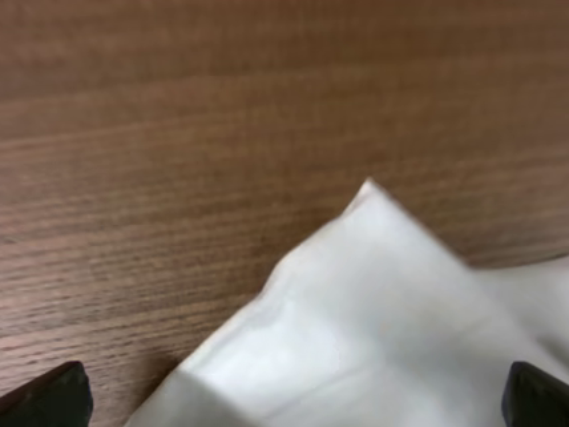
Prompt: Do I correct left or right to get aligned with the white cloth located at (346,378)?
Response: right

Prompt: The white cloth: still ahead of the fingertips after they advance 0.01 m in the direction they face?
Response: yep

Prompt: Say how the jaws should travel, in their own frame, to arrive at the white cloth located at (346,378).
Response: right 0.014 m / down 0.023 m / forward 0.025 m

